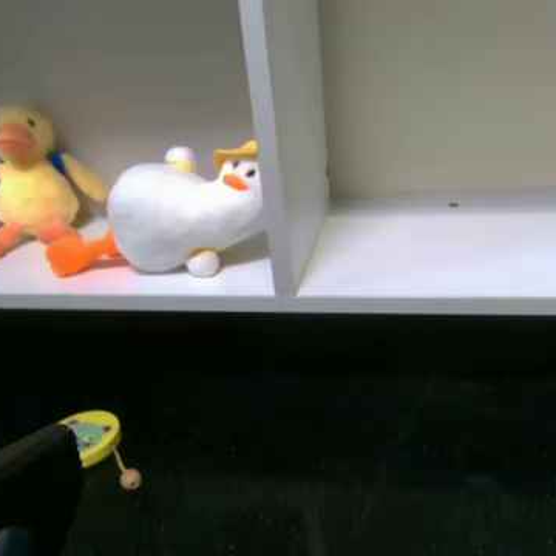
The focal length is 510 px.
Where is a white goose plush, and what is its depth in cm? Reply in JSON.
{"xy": [181, 216], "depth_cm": 33.3}
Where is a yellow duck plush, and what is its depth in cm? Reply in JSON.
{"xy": [27, 183], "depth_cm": 41.7}
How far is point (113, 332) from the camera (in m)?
0.474
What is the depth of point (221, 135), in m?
0.439
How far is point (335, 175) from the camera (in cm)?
46.4
